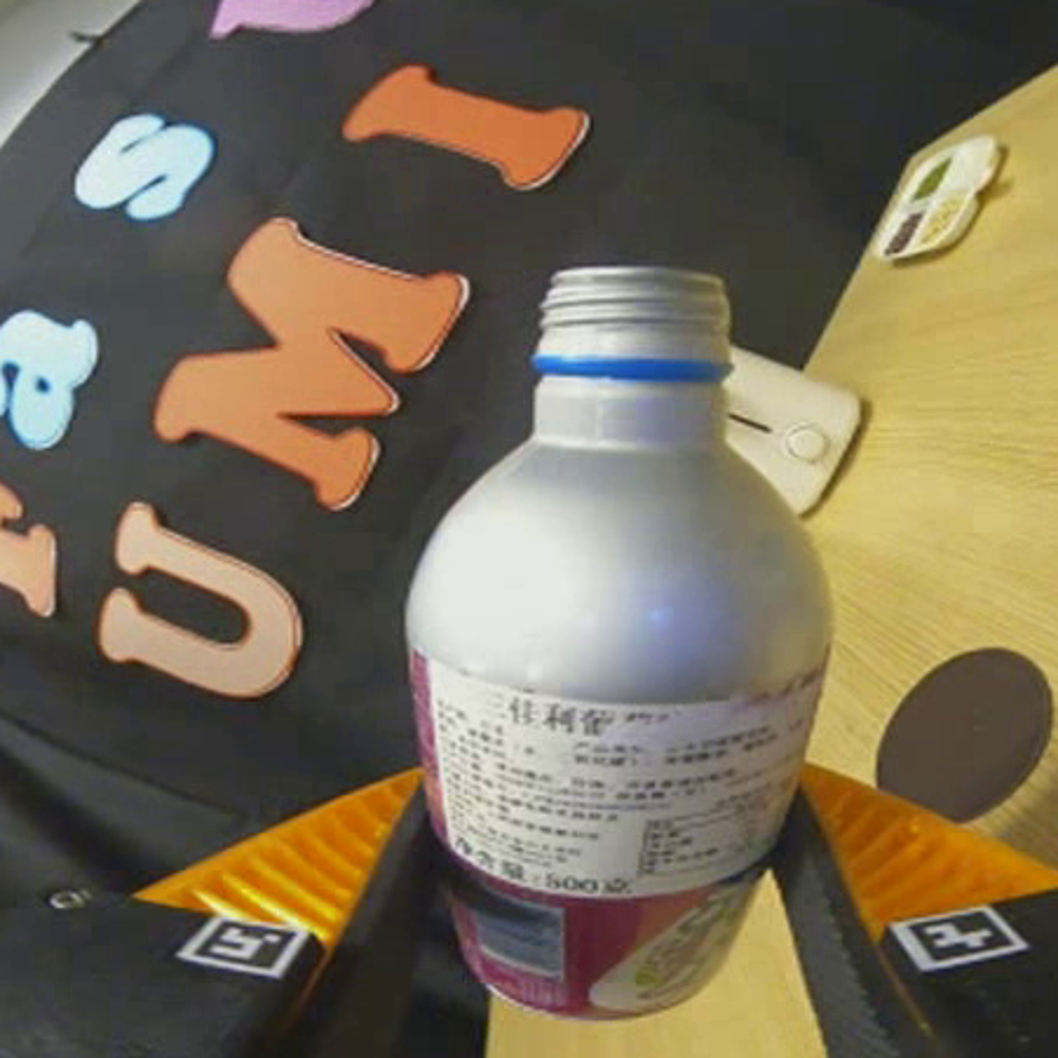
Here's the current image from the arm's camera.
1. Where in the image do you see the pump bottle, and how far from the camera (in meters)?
This image doesn't seem to have a pump bottle in it.
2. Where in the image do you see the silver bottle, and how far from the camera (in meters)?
(x=618, y=618), 0.093 m
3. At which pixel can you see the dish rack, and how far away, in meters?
I can't answer that: there isn't a dish rack in the photo.
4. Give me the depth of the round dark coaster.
~0.314 m.
